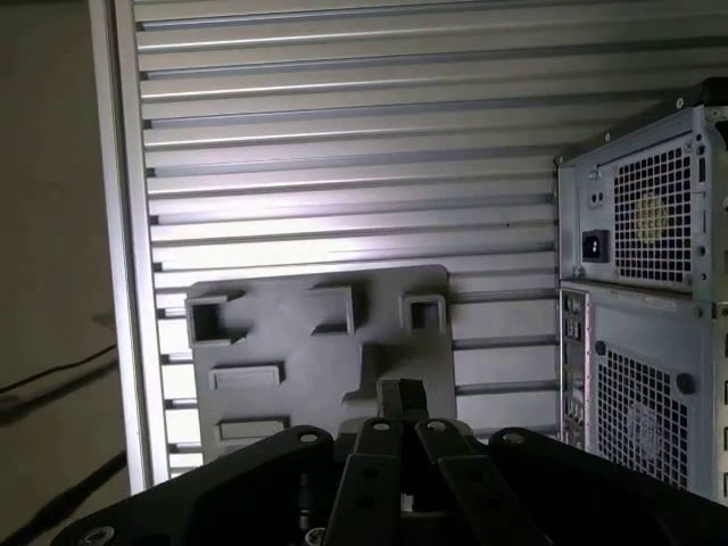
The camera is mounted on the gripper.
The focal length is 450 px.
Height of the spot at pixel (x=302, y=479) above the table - 27.2 centimeters.
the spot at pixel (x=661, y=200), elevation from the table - 11.5 centimeters.
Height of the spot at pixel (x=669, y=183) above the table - 12.3 centimeters.
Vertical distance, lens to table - 37.6 centimeters.
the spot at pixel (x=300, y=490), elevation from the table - 27.2 centimeters.
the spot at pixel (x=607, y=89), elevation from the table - 0.0 centimeters.
